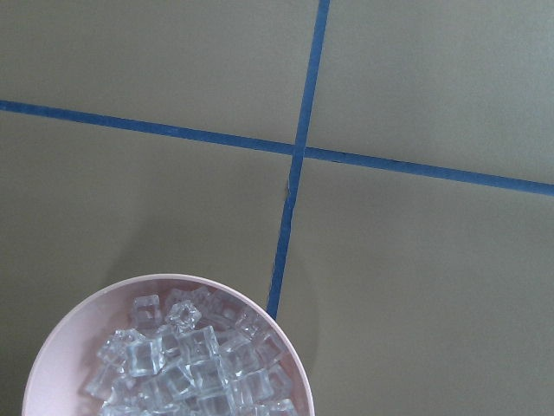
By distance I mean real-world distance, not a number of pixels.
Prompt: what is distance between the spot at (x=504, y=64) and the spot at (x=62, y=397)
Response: They're about 47.6 centimetres apart.

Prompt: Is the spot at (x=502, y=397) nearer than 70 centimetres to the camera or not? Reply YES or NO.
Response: YES

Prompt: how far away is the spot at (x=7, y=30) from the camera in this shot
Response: It's 39.7 centimetres away.

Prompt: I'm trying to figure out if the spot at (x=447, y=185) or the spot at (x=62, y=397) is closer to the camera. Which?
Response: It looks like the spot at (x=62, y=397) is nearer.

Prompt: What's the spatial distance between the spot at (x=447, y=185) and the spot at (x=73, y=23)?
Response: Looks like 39.4 centimetres.

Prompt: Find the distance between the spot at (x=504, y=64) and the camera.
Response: Somewhere near 37.3 centimetres.

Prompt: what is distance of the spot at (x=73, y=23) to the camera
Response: About 39.4 centimetres.

